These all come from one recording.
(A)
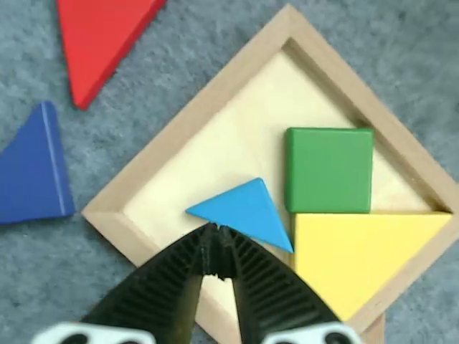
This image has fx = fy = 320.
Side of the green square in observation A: right.
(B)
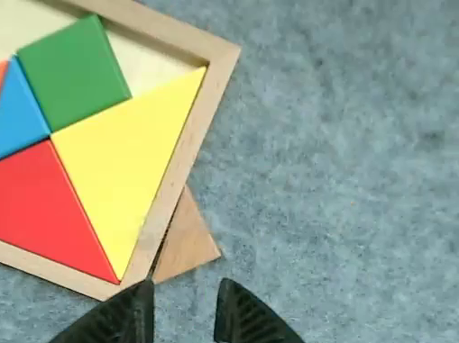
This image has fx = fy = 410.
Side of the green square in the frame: left.
